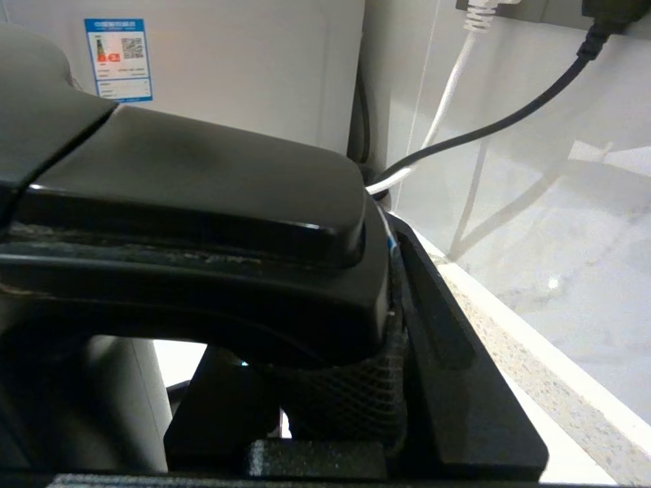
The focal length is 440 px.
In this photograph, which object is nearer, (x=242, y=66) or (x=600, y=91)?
(x=600, y=91)

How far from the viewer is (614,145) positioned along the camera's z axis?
11.77 inches

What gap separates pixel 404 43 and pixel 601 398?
0.367m

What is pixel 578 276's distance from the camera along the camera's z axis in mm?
345

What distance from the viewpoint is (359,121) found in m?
0.567

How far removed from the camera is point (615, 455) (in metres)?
0.326

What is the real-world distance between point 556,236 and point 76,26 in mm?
414

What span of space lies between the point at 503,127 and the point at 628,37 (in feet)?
0.286

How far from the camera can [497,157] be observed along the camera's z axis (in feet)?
1.280

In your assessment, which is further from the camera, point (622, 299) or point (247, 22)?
point (247, 22)

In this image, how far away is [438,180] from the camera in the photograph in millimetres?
465

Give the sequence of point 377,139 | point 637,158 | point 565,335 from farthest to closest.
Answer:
point 377,139, point 565,335, point 637,158

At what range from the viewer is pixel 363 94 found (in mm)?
546

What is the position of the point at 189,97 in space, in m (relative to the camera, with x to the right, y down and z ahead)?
(-0.130, -0.140, 0.408)

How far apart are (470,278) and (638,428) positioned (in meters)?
0.177

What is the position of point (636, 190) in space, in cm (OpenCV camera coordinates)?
(20.2, -3.5, 29.4)

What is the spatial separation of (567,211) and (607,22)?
0.131 meters

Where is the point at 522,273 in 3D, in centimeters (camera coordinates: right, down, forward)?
(17.2, 2.6, 39.2)

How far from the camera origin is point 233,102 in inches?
17.09

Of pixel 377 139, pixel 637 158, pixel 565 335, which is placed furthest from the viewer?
pixel 377 139

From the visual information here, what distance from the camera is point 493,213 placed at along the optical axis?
1.334 ft

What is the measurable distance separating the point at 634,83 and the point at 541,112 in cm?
6.8

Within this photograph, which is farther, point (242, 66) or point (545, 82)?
point (242, 66)
